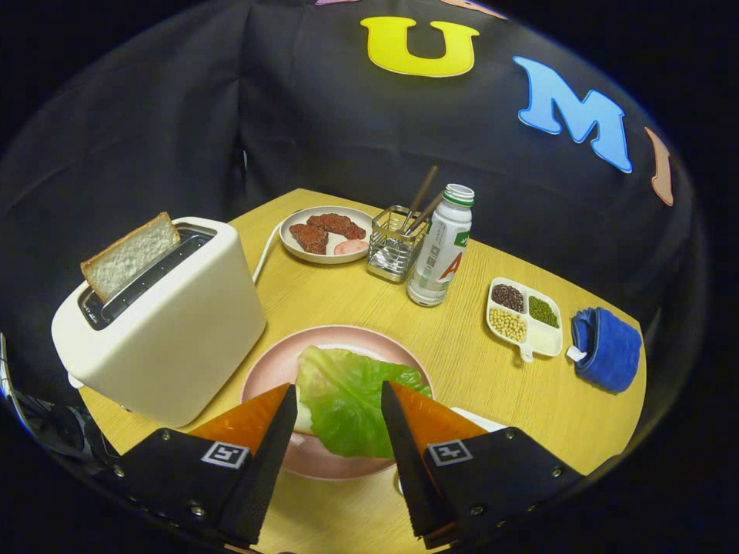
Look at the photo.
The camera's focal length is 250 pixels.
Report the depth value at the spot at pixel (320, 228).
49.0 centimeters.

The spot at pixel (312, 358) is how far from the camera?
24.2 centimeters.

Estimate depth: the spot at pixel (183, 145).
48.5 centimeters.

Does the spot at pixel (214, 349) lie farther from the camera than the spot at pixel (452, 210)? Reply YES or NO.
NO.

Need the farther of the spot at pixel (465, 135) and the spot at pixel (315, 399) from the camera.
The spot at pixel (465, 135).

